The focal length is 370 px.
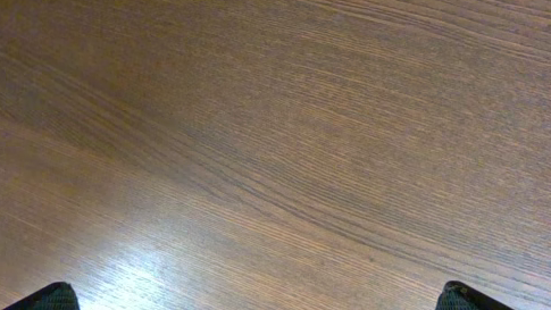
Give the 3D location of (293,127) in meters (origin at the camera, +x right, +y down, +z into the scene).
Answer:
(0.014, -0.021, 0.295)

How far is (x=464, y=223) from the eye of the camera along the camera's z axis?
0.908 ft

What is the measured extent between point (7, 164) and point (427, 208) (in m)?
0.396

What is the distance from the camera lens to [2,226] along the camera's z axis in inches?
14.63

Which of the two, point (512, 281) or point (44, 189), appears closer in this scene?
point (512, 281)

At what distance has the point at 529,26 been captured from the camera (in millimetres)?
255

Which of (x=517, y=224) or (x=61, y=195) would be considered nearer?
(x=517, y=224)

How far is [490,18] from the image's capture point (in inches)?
10.21

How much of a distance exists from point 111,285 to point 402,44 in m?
0.336

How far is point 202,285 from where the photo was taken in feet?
1.077

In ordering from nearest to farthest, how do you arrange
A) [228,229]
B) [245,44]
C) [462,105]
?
[462,105], [245,44], [228,229]

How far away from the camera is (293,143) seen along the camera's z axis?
29.7 centimetres

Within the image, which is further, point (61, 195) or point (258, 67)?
point (61, 195)

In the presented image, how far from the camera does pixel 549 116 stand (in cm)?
25.8

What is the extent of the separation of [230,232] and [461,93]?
0.689 feet

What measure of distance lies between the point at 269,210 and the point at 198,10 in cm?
17.4

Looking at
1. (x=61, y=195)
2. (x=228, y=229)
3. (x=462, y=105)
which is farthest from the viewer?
(x=61, y=195)

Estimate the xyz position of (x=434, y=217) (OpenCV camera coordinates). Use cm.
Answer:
(12.0, 4.7, 28.1)

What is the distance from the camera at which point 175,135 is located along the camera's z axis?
31.8cm

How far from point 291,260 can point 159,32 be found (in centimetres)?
22.2

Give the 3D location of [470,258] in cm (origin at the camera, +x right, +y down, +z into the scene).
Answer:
(14.7, 7.8, 27.8)

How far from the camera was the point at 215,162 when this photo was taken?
31.3 centimetres

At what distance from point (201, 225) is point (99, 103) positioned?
144 millimetres
